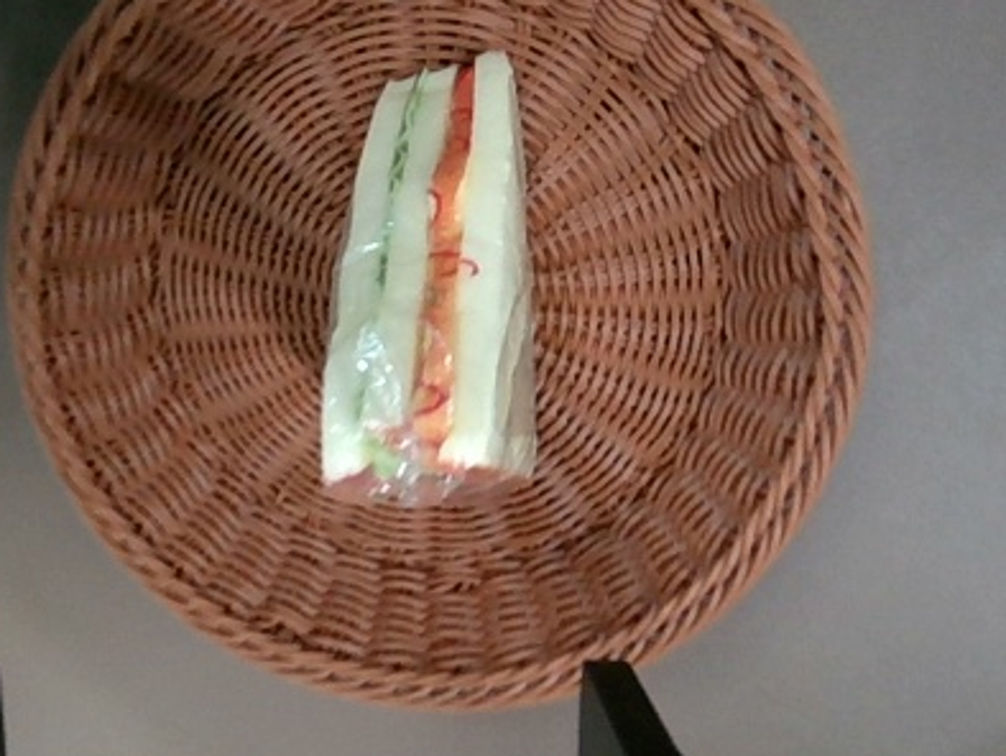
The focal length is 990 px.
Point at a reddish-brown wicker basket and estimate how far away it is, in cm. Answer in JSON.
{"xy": [195, 134], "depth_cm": 37.5}
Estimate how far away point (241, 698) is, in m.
0.45
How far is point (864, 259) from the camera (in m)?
0.31
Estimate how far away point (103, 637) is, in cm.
45.2
